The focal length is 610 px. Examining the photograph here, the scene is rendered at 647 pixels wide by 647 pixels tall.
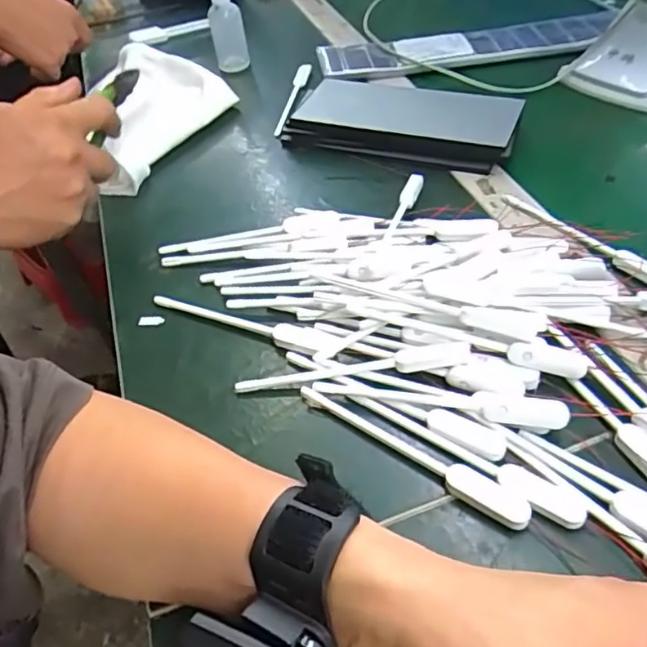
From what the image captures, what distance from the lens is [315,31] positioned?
2.420 ft

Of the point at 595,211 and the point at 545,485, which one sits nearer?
the point at 545,485

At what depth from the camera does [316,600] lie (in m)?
0.226

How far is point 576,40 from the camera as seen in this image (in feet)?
2.136

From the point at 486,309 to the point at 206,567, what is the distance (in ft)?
0.719

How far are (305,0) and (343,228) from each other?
0.525 metres

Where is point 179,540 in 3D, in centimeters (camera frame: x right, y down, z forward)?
(-5.9, 8.9, 25.9)

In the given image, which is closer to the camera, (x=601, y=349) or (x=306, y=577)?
(x=306, y=577)

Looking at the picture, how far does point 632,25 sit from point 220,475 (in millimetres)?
589

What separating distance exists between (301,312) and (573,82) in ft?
1.299

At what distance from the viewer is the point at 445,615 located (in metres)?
0.196

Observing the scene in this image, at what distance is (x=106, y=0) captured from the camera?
80.6cm

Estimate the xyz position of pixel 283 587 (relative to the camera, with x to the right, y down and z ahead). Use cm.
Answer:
(-1.5, 9.7, 23.3)

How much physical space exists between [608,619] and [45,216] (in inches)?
15.52

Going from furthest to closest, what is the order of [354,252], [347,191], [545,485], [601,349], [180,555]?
1. [347,191]
2. [354,252]
3. [601,349]
4. [545,485]
5. [180,555]

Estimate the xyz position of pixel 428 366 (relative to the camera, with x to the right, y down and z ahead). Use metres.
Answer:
(0.064, 0.025, 0.369)

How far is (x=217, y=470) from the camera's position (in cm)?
27.2

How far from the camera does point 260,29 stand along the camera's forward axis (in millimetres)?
794

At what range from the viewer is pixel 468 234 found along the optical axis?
435 mm

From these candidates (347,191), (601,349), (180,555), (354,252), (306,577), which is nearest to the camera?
(306,577)

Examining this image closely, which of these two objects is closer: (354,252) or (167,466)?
(167,466)

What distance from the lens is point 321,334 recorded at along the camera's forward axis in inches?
15.98

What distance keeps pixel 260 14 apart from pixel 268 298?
0.560 m
